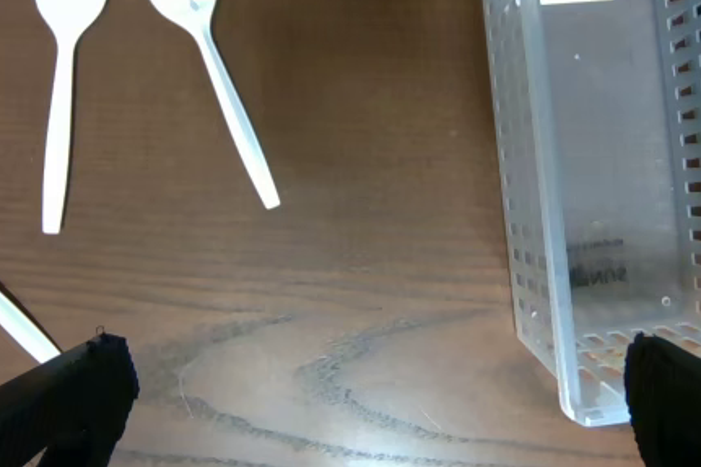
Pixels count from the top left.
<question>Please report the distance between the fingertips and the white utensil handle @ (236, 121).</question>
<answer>21.9 centimeters</answer>
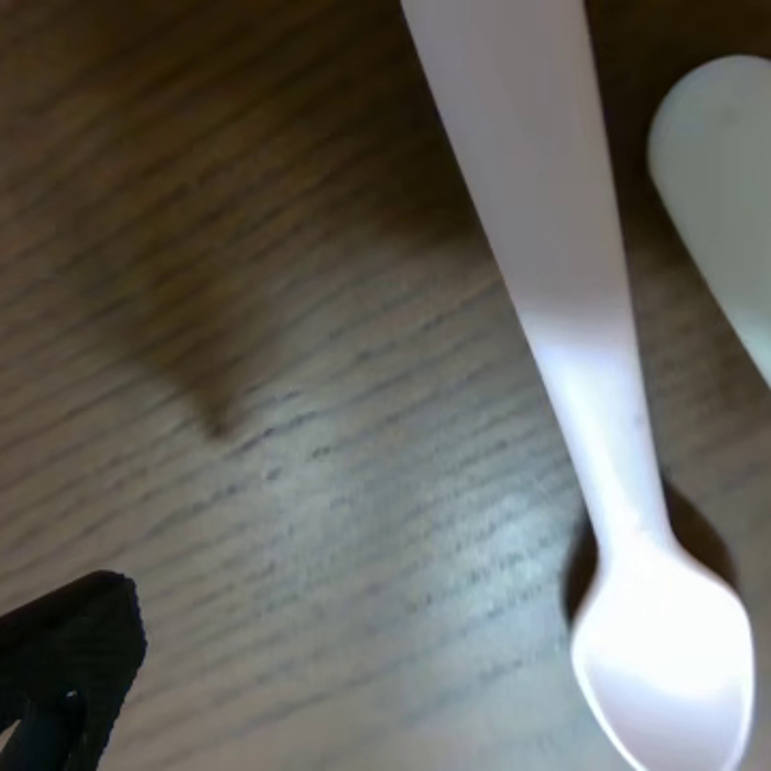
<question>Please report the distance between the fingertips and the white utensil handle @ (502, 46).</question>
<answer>8.1 centimeters</answer>
